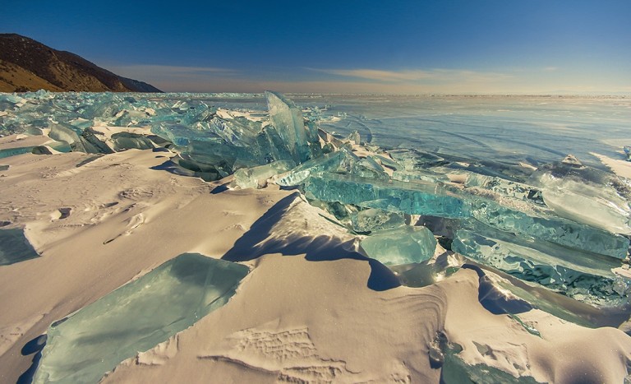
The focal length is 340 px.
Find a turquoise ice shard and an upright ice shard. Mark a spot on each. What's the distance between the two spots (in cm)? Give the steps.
Turquoise ice shard: pixel (545, 264), depth ≈ 218.0 cm
Upright ice shard: pixel (400, 245), depth ≈ 232.3 cm
Gap across the image ≈ 89.7 cm
Depth gap = 232.3 - 218.0 = 14.3 cm
Total distance = sqrt(gap across the image^2 + depth gap^2) = sqrt(89.7^2 + 14.3^2) = 90.8 cm
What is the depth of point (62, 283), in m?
2.230
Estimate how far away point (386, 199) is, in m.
2.757
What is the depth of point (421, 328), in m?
1.833
